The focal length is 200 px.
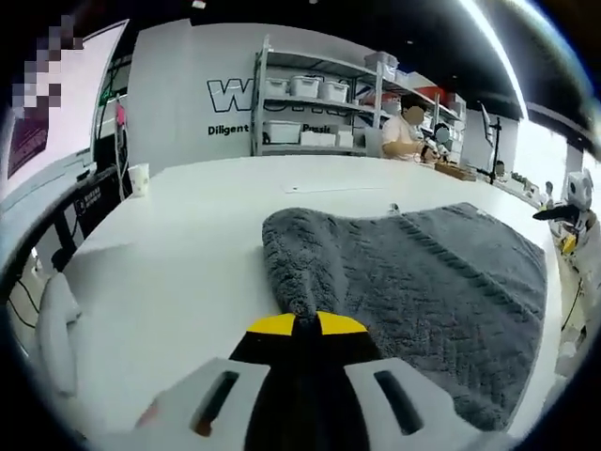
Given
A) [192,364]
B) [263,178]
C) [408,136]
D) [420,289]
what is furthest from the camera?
[408,136]

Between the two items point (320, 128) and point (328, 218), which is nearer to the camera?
point (328, 218)

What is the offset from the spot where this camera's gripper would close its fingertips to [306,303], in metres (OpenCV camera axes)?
(0.004, 0.001, 0.002)

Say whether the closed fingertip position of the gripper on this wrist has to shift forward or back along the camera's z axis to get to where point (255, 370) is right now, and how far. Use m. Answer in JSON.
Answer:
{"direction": "back", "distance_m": 0.069}

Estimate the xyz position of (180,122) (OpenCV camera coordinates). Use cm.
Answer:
(-154.0, -128.6, 188.2)

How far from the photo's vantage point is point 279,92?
1856 millimetres

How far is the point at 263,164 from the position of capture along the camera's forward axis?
2.363ft

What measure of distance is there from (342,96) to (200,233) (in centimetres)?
241.3

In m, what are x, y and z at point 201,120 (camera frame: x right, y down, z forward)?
(-1.293, -1.320, 2.004)

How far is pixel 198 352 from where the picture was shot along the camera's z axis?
0.110 metres

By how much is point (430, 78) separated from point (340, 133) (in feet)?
10.406

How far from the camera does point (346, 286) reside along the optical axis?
7.07 inches

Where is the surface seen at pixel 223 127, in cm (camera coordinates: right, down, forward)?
(-103.6, -125.4, 216.1)

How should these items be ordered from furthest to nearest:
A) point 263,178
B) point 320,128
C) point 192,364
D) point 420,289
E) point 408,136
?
point 320,128, point 408,136, point 263,178, point 420,289, point 192,364

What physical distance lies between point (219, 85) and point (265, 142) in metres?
1.044

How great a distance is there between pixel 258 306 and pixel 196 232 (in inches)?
6.64

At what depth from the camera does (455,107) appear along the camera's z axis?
3.080 meters

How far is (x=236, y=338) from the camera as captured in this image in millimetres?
128

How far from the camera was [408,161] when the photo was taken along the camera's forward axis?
1.313 metres

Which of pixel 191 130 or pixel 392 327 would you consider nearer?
pixel 392 327

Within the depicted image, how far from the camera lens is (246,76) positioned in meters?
1.965

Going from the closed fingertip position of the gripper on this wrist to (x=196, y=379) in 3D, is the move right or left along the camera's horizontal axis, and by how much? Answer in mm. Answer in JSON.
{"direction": "left", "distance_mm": 34}

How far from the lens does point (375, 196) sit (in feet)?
1.438

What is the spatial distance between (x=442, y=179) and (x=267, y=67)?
2470mm

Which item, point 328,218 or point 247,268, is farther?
point 328,218

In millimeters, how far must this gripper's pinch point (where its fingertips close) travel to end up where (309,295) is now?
11

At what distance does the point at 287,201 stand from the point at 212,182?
0.856 feet
